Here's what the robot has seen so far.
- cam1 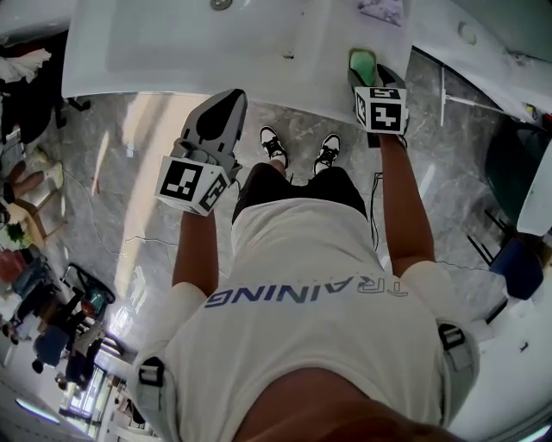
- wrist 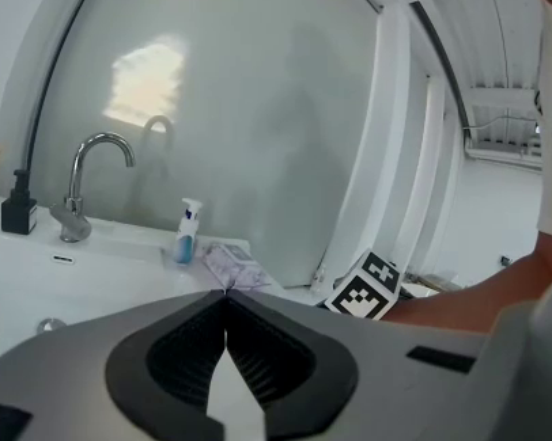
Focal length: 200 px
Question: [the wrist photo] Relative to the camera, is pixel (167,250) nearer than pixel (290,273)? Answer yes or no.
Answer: yes

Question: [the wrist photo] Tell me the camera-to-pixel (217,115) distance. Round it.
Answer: 67 centimetres

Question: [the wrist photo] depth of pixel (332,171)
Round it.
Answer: 113 centimetres

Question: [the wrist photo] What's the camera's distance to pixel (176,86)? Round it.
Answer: 54 centimetres

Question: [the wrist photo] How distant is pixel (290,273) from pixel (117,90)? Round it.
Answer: 120 centimetres

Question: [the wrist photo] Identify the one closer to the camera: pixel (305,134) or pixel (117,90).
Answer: pixel (117,90)

